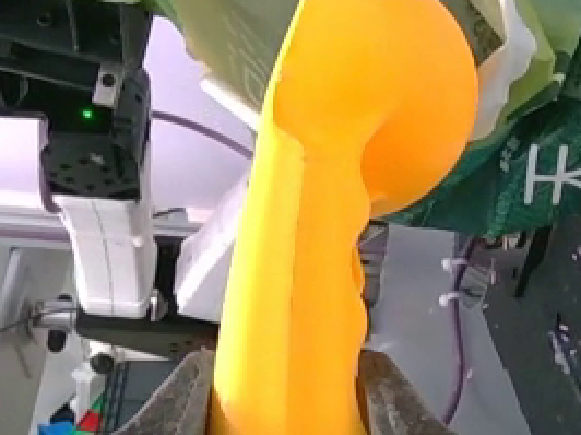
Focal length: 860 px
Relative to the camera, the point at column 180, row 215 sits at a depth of 908 millimeters.
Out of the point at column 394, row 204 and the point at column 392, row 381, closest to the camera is the point at column 392, row 381.
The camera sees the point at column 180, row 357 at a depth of 712 millimeters.
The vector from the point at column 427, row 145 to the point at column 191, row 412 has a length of 103 millimeters.
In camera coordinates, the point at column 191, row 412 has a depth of 111 millimeters.
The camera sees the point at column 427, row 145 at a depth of 194 millimeters.
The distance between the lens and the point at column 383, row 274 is 886 millimeters.
